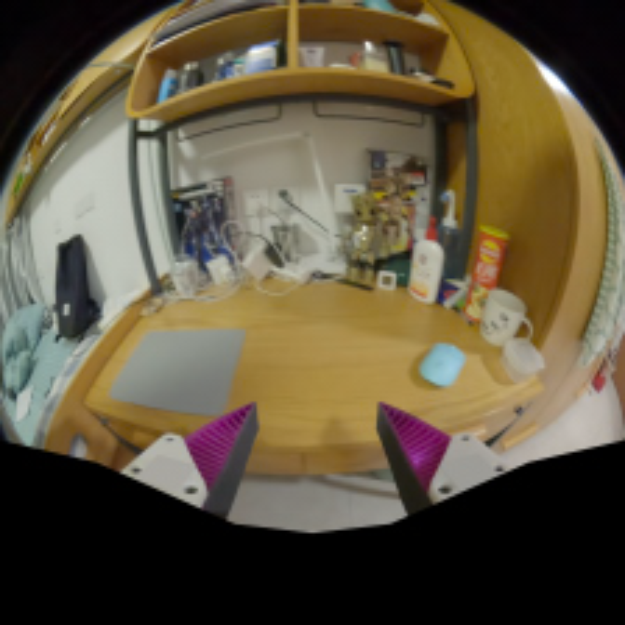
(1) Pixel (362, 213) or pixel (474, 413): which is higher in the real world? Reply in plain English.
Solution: Of pixel (362, 213) and pixel (474, 413), pixel (362, 213) is higher.
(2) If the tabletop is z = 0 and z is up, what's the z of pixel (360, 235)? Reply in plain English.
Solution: Relative to the tabletop, the height of pixel (360, 235) is 0.112 m.
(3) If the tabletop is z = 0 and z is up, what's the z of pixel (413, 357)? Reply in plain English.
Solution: Relative to the tabletop, the height of pixel (413, 357) is 0.000 m.
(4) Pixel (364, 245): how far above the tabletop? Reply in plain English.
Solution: Measured up from the tabletop, pixel (364, 245) is at 0.091 m.
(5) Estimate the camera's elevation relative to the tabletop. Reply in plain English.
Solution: The camera is 0.297 m above the tabletop.
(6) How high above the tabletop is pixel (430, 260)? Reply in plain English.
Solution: Measured up from the tabletop, pixel (430, 260) is at 0.113 m.
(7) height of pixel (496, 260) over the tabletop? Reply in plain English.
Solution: Pixel (496, 260) is 0.158 m above the tabletop.
